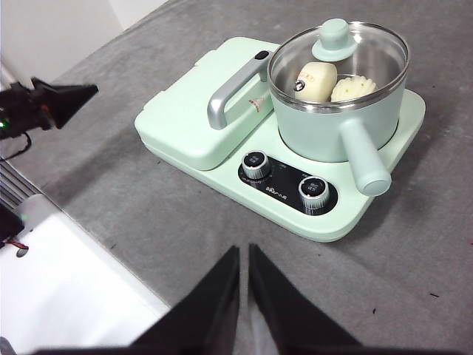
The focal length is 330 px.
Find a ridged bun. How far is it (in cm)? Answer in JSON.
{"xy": [354, 89], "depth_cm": 37.8}
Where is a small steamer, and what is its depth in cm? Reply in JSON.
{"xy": [332, 111], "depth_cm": 34.4}
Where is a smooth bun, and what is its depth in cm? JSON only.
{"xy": [317, 80], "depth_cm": 38.8}
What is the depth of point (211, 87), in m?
0.497
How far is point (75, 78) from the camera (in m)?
0.820
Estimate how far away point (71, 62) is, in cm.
148.4
